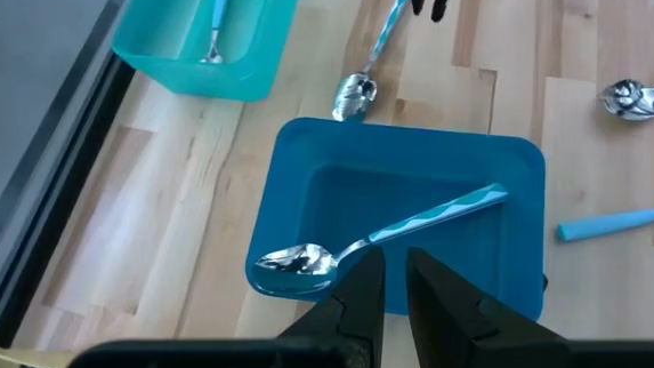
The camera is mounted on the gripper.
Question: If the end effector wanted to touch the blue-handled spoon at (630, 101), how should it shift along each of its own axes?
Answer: right: 21.3 cm, up: 2.7 cm, forward: 21.8 cm

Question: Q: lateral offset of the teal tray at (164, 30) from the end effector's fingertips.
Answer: left: 20.7 cm

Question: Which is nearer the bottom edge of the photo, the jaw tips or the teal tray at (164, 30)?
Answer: the jaw tips

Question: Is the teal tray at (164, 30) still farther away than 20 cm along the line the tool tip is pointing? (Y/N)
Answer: Y

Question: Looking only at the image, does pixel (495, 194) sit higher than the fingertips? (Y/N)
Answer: Y

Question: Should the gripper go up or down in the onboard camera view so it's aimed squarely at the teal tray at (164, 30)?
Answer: up

